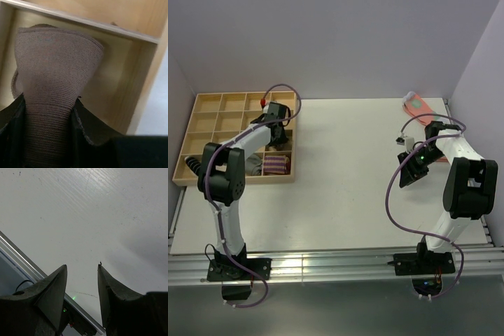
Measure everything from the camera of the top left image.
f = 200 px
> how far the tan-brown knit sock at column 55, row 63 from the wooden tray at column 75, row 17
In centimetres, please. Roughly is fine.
Roughly 3 cm.
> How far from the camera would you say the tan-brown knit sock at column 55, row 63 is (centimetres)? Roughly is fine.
Roughly 12 cm.
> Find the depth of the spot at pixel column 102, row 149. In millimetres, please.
Roughly 34 mm.
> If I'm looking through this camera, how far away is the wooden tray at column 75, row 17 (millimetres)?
Roughly 124 mm.
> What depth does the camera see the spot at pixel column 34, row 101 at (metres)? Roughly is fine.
Roughly 0.11 m.
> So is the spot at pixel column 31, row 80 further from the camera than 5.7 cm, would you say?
Yes.
